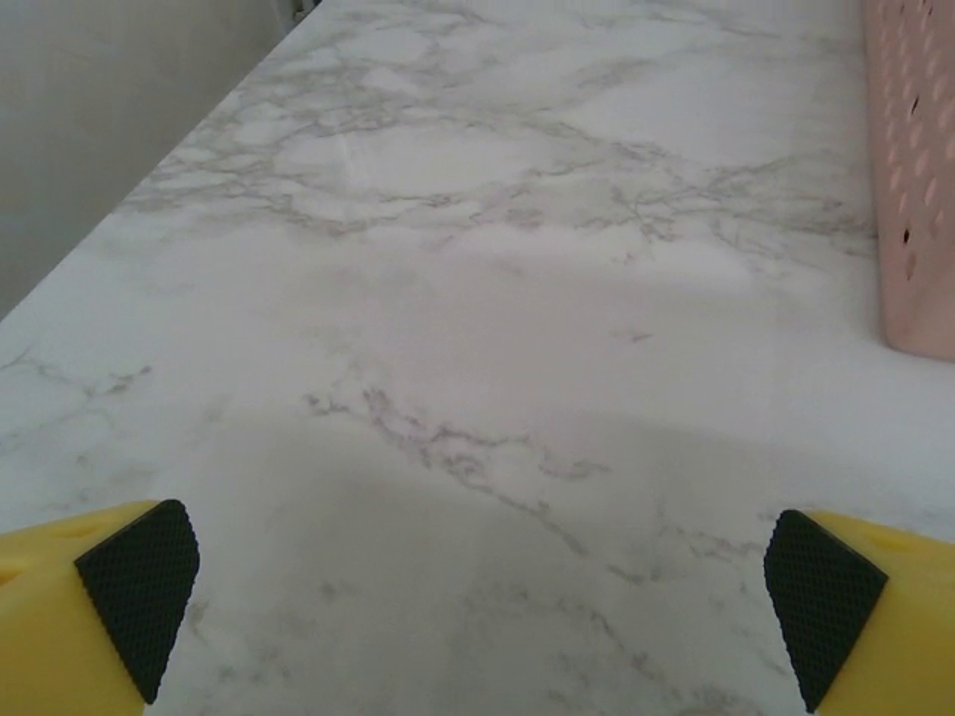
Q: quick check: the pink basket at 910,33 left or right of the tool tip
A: right
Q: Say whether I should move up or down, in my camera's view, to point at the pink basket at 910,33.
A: up
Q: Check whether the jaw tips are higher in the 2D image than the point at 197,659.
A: yes
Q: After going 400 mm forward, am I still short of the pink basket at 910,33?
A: no
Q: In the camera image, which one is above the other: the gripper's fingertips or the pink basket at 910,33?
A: the pink basket at 910,33
